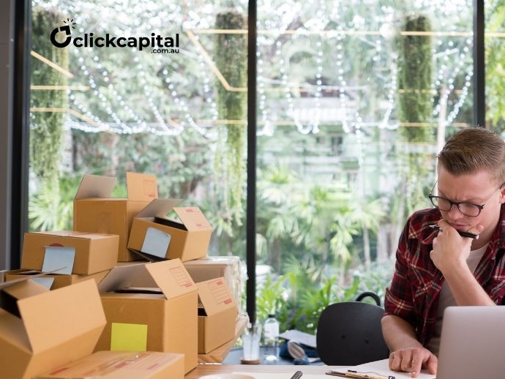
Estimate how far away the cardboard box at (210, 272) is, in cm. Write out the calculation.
Edge pixels: (183, 263), (242, 296)
True size ≈ 25.3 cm
Size in pixels = √((242 − 183)² + (296 − 263)²) = 68 px
Focal length ≈ 620 px
Distance from the camera = focal length × true size ÷ size in pixels = 620 × 25.3 ÷ 68 = 230.7 cm
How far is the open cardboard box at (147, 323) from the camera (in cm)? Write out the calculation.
Edge pixels: (186, 268), (186, 372)
True size ≈ 26.4 cm
Size in pixels = 372 − 268 = 104 px
Distance from the camera = focal length × true size ÷ size in pixels = 620 × 26.4 ÷ 104 = 157.4 cm
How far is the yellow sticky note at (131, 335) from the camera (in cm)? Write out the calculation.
Edge pixels: (110, 337), (147, 337)
True size ≈ 9.3 cm
Size in pixels = 147 − 110 = 37 px
Distance from the camera = focal length × true size ÷ size in pixels = 620 × 9.3 ÷ 37 = 155.8 cm
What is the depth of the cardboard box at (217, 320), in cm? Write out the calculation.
Edge pixels: (217, 277), (218, 348)
True size ≈ 23.0 cm
Size in pixels = √((218 − 217)² + (348 − 277)²) = 71 px
Distance from the camera = focal length × true size ÷ size in pixels = 620 × 23.0 ÷ 71 = 200.8 cm
